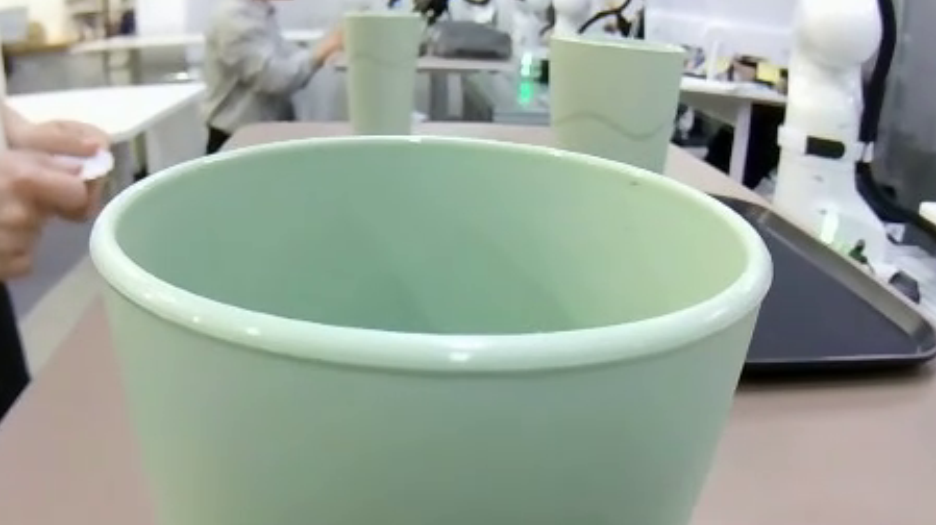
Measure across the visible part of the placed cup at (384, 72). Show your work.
Real span ≈ 7.3 cm
Opposite edges: (349, 72), (415, 72)
Apparent span = 415 - 349 = 66 px
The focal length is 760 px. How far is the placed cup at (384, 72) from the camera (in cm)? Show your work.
Distance from the camera = focal length * real span / apparent span = 760 * 7.3 / 66 = 84.1 cm
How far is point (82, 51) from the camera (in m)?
3.371
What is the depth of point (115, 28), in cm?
397.9
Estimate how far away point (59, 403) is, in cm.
35.1
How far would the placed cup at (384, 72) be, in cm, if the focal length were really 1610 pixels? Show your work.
Distance from the camera = focal length * real span / apparent span = 1610 * 7.3 / 66 = 178.1 cm
